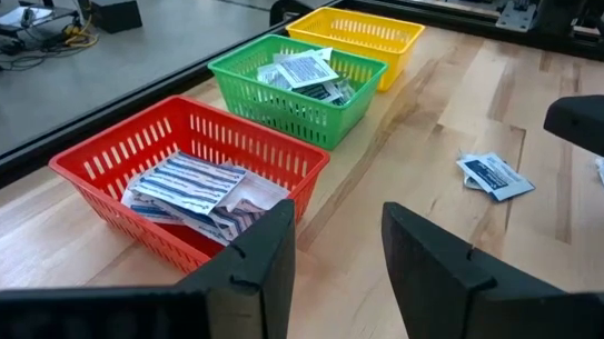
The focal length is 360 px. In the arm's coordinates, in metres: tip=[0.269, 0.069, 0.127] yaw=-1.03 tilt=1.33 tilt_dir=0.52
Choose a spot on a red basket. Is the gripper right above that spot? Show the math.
Red basket: pixel (180, 123)
Spot straight below the gripper: below the image
Error right in the image ≈ -0.114 m
Error up in the image ≈ 0.189 m
Image right, in the arm's axes = (cos(yaw), sin(yaw)) = (cos(-1.03), sin(-1.03)) = (0.515, -0.857)
Image up, in the arm's axes = (-sin(yaw), cos(yaw)) = (0.857, 0.515)
Move = error right × image right + error up × image up = -0.114 × (0.515, -0.857) + 0.189 × (0.857, 0.515) = (0.103, 0.195) m
New position = tip + move = (0.269, 0.069) + (0.103, 0.195) = (0.372, 0.264) m
Distance to move = √(0.103² + 0.195²) = 0.221 m
Lined up (within 0.02 m)? 0.221 ≥ 0.02, so no
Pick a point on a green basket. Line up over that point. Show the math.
Green basket: pixel (317, 121)
Spot straight below the gripper: below the image
Error right in the image ≈ 0.002 m
Error up in the image ≈ 0.206 m
Image right, in the arm's axes = (cos(yaw), sin(yaw)) = (cos(-1.03), sin(-1.03)) = (0.515, -0.857)
Image up, in the arm's axes = (-sin(yaw), cos(yaw)) = (0.857, 0.515)
Move = error right × image right + error up × image up = 0.002 × (0.515, -0.857) + 0.206 × (0.857, 0.515) = (0.178, 0.104) m
New position = tip + move = (0.269, 0.069) + (0.178, 0.104) = (0.447, 0.173) m
Distance to move = √(0.178² + 0.104²) = 0.206 m
Lined up already (within 0.02 m)? 0.206 ≥ 0.02, so no
